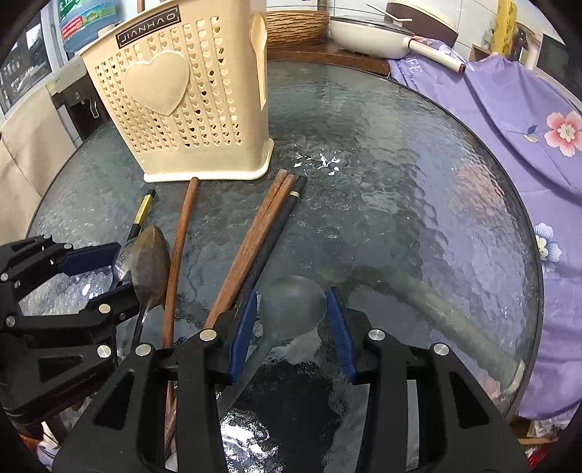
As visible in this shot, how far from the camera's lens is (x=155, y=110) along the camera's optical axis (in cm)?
12.4

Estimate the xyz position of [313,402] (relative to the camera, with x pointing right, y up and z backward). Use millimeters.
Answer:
(13, -93, -98)

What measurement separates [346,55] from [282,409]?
0.754 meters

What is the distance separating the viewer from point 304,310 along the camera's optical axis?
119 mm

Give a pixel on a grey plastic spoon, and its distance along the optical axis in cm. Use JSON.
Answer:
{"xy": [293, 309], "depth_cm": 12.0}

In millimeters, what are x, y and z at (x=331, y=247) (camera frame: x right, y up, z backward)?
(28, -9, -151)

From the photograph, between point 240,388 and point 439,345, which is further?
point 240,388

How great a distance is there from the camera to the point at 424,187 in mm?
183

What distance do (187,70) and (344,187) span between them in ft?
0.492

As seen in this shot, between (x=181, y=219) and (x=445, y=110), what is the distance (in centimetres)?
45.1

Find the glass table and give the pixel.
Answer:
(418, 189)

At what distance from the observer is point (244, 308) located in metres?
0.099

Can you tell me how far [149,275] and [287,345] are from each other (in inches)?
3.63

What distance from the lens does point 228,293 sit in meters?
0.126

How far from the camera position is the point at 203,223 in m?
0.164

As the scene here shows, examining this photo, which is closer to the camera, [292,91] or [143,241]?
[143,241]

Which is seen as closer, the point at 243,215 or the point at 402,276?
the point at 402,276

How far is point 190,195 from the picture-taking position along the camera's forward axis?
0.562ft

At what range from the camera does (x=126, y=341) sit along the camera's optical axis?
0.369ft
